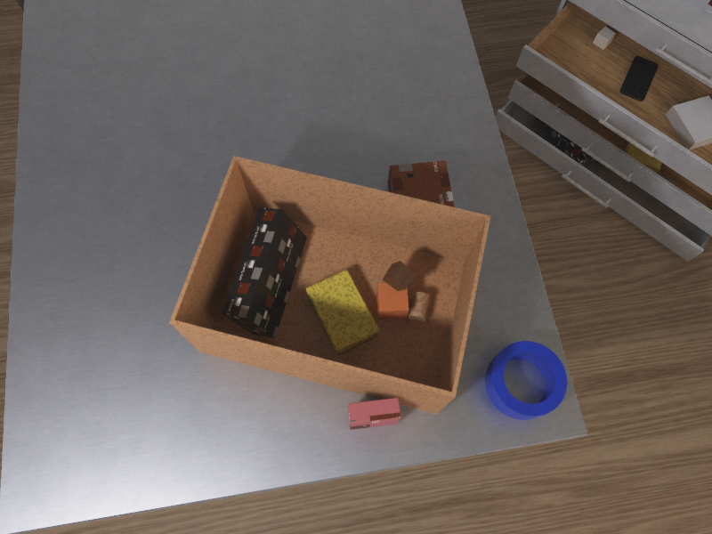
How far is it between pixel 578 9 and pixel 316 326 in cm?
138.0

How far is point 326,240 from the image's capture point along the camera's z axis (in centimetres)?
99.7

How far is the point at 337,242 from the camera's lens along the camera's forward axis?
996 mm

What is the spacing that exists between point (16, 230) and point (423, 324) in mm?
702

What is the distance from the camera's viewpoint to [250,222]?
3.307 feet

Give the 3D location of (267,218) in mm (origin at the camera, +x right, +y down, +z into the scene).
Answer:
(-136, -74, 907)

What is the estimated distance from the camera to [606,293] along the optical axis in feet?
5.746

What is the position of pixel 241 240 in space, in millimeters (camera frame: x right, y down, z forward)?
(-191, -44, 989)

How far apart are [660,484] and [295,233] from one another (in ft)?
4.125

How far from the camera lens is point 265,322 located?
0.891 meters

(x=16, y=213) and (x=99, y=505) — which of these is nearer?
(x=99, y=505)

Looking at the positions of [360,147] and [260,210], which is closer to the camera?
[260,210]

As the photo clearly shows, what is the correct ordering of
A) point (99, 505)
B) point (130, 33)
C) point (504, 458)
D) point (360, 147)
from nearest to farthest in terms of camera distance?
point (99, 505) < point (360, 147) < point (130, 33) < point (504, 458)

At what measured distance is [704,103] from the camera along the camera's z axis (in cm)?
159.6

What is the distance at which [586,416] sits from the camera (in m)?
1.622

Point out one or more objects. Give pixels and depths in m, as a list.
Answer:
- box (265, 273): 0.878 m
- cylinder (419, 306): 0.927 m
- block (392, 303): 0.911 m

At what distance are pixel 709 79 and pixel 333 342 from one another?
1.262 m

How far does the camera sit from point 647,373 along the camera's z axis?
1.667 metres
